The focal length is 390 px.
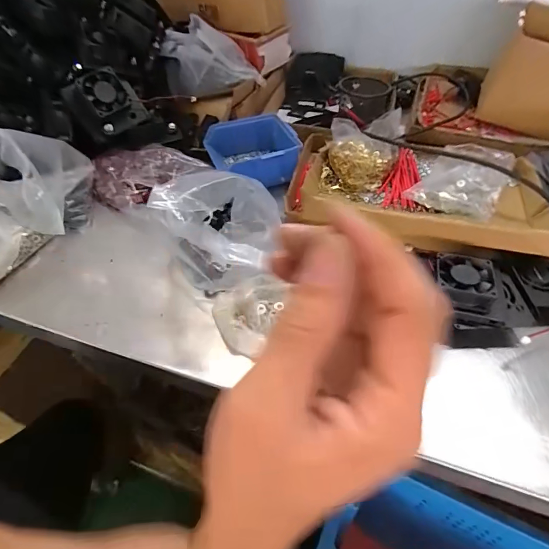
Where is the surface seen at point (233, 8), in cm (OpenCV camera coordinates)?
(-8.7, -56.9, 82.3)

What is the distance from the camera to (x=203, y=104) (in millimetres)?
705

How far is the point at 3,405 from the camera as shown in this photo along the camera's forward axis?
0.770m

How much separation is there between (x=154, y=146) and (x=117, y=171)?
75 mm

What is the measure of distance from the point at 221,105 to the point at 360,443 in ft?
2.336

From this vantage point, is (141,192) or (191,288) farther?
(141,192)

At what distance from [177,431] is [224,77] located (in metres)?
0.754

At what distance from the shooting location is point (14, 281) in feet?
1.659

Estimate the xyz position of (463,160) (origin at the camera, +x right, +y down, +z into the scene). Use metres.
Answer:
(0.284, -0.172, 0.576)

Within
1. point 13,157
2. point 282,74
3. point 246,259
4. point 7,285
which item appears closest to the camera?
point 246,259

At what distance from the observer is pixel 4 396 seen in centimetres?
77.7

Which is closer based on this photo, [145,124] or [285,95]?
[145,124]

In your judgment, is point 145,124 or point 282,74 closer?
point 145,124

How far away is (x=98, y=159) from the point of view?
643mm

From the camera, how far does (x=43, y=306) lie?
1.585 ft

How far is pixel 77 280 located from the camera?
0.522 meters

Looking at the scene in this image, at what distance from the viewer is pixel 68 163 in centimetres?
56.0

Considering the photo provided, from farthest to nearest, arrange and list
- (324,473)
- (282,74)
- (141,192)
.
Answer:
(282,74)
(141,192)
(324,473)

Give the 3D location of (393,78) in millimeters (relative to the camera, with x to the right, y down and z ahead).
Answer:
(258, -425, 826)

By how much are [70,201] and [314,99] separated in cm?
55.2

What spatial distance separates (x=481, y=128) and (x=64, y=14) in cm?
73.6

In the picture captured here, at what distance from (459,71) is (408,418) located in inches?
33.78

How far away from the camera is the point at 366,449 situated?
0.117 m
